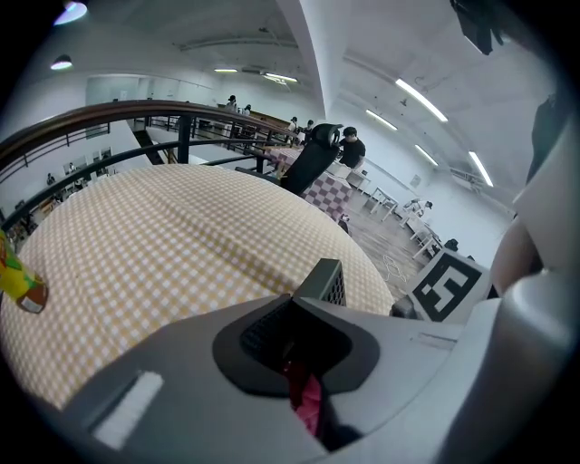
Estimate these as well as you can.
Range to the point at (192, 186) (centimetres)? 37.3 centimetres.
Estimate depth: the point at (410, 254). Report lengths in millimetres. 3176 millimetres.
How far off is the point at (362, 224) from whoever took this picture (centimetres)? 334.5 centimetres.
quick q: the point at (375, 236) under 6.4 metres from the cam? Yes.
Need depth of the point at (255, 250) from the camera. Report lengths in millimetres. 294 millimetres.
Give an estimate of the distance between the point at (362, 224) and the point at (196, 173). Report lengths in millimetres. 3678 millimetres.
